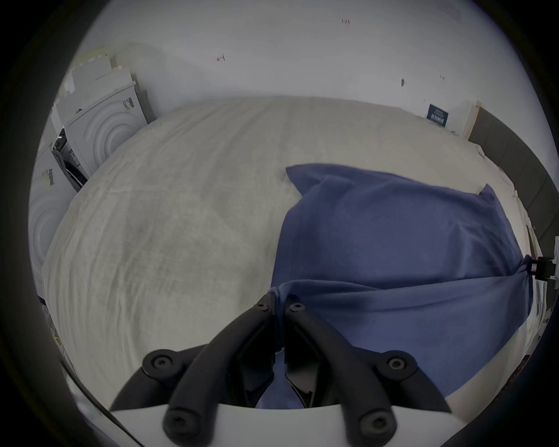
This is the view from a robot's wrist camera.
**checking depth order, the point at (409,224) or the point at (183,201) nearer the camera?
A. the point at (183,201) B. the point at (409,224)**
B

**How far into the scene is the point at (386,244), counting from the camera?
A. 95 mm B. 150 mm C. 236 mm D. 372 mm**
B

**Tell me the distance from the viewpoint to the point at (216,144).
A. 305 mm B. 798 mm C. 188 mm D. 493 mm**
A

